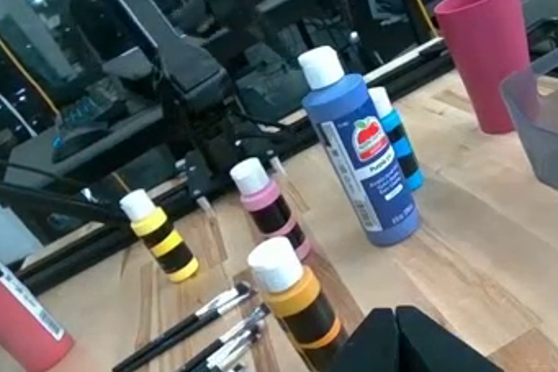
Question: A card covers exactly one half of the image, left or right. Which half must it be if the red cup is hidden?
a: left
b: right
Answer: b

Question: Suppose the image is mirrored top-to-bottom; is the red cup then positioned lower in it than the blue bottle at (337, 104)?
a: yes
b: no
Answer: a

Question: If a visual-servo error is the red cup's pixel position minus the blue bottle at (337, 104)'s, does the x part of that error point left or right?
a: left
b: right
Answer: b

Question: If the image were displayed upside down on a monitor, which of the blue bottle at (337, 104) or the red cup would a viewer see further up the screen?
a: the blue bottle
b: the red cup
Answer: a

